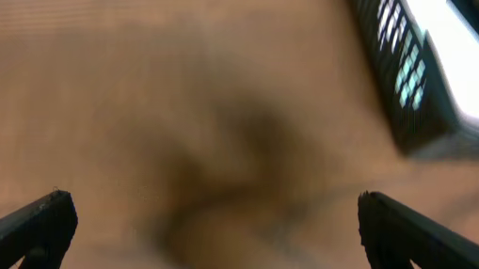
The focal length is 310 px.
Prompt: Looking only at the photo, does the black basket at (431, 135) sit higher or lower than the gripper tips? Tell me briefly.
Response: In the photo, the black basket at (431, 135) appears higher than the gripper tips.

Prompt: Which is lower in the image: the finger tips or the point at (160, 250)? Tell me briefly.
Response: The point at (160, 250) is lower in the image.

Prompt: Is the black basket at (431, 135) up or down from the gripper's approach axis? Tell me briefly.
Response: Move down.

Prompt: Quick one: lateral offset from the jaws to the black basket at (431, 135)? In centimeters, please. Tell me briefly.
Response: Close to 14.5 cm to the right.

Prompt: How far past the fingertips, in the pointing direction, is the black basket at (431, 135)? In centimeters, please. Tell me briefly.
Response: 9.9 cm or so.

